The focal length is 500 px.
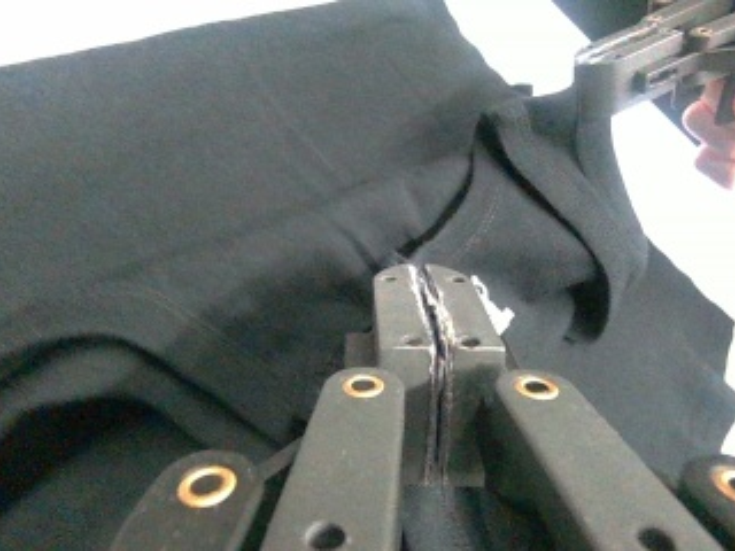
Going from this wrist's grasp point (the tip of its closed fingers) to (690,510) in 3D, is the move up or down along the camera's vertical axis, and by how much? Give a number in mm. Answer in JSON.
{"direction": "down", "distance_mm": 18}

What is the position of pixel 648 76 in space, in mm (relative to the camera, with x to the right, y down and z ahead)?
(110, -78, 192)

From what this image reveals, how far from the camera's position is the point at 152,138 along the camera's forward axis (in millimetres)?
176

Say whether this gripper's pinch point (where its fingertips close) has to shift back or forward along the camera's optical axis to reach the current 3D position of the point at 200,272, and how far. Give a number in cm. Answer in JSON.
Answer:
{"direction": "forward", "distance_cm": 4.1}

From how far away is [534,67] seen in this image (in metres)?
0.386

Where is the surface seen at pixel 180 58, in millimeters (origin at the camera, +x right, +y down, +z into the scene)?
(-76, -88, 203)

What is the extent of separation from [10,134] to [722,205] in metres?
0.526

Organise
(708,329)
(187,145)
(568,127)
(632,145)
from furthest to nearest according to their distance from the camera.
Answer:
(632,145) > (708,329) > (568,127) > (187,145)

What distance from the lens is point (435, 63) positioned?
30.4 cm

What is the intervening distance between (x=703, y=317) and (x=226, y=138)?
0.304 m

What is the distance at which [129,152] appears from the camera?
0.555 ft

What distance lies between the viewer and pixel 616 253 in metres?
0.228

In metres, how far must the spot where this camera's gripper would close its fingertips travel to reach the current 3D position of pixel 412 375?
0.032

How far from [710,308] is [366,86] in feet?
0.870

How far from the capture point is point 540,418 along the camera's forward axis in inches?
2.53

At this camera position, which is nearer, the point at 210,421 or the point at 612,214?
the point at 210,421

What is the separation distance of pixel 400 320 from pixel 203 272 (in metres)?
0.086

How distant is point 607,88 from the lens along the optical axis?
0.636ft

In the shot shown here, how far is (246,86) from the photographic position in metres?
0.213

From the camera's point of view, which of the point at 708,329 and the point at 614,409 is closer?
the point at 614,409

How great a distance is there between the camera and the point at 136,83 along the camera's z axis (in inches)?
7.28

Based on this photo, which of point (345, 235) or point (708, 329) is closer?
point (345, 235)

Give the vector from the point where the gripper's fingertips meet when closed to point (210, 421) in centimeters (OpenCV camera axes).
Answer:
(-4.7, 2.6, 0.2)

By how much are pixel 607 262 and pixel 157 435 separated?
7.75 inches

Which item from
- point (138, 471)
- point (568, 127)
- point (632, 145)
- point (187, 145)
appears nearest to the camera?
point (138, 471)

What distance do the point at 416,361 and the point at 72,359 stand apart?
2.73 inches

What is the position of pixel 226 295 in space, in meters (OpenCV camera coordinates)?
(-0.042, 0.006, 0.149)
